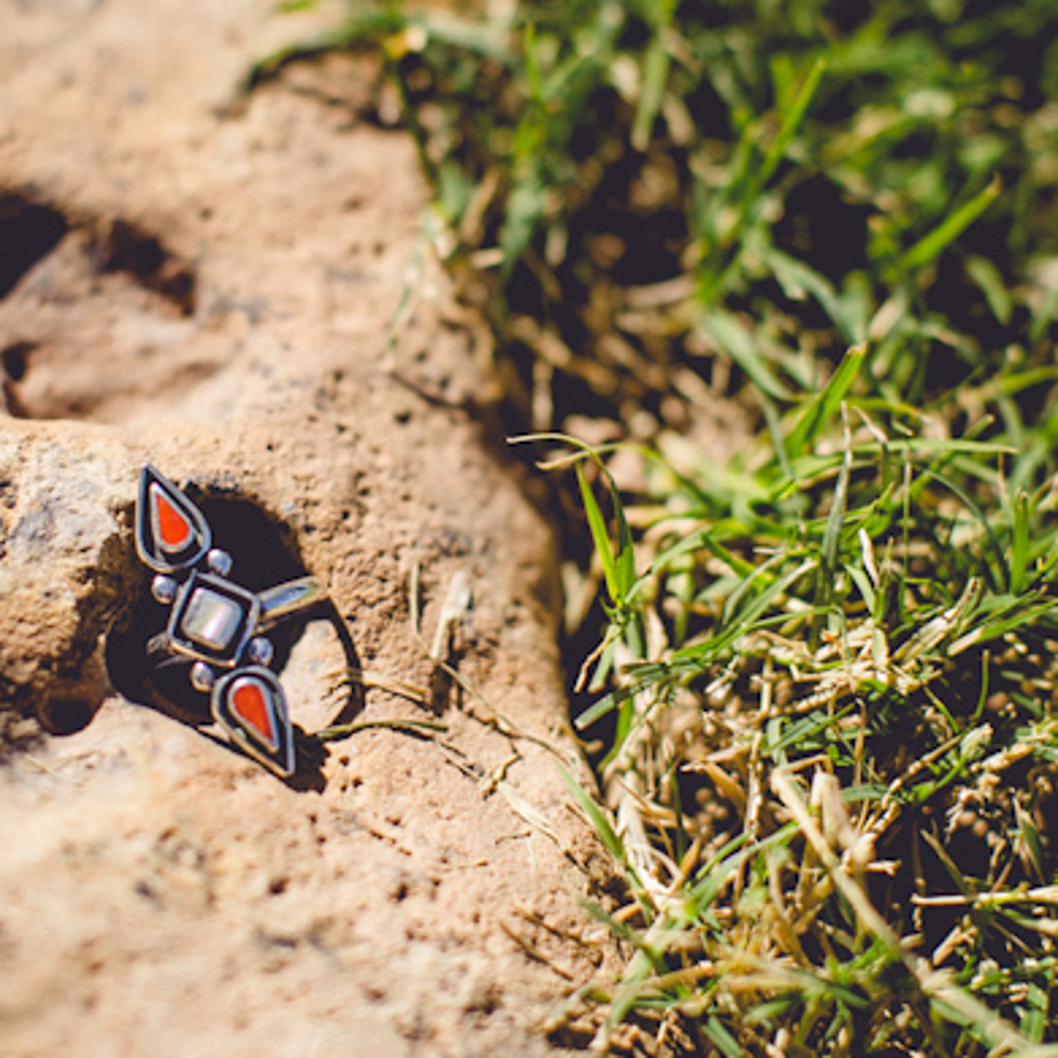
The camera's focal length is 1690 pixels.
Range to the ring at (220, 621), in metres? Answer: About 0.149 m
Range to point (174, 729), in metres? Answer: About 0.150 m
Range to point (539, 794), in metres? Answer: About 0.159 m
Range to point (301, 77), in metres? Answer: About 0.191 m
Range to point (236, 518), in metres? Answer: About 0.161 m
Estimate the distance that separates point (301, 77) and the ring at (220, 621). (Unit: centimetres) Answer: About 7.0 cm
